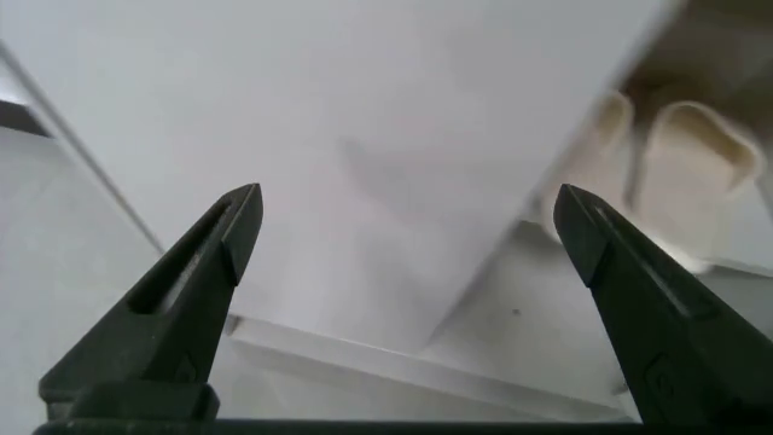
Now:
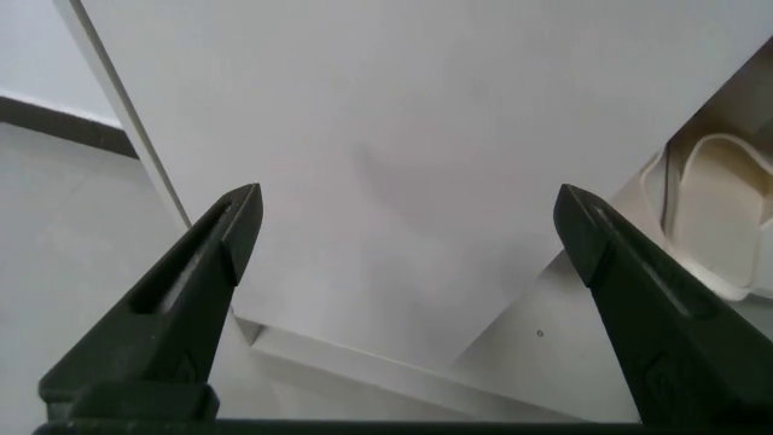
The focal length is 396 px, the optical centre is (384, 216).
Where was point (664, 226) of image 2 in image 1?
[634, 200]
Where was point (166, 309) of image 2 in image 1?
on the gripper
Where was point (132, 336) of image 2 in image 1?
on the gripper
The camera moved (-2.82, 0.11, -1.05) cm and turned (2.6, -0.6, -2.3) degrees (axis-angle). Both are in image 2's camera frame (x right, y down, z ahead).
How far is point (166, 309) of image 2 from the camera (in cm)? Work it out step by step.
Match in image 1: it moves with the camera, so can't triangulate
Depth ~ 7.5 cm
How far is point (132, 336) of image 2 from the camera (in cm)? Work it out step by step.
Match in image 1: it moves with the camera, so can't triangulate
Depth ~ 6.7 cm
